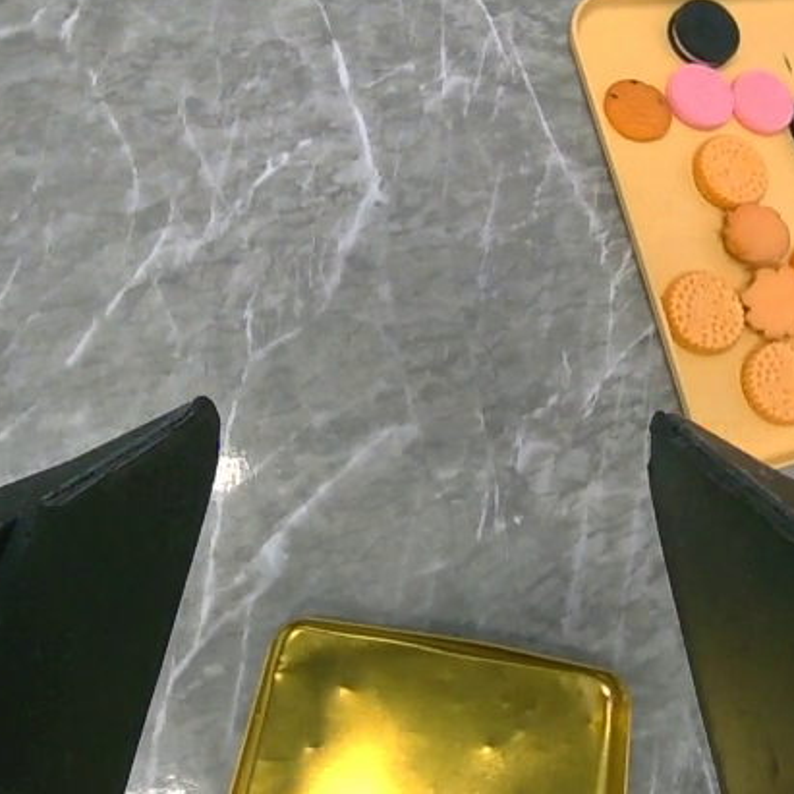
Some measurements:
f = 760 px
which farther the cookies or the yellow tray - the yellow tray
straight-line distance the yellow tray at [771, 29] to the cookies at [754, 236] - 7 in
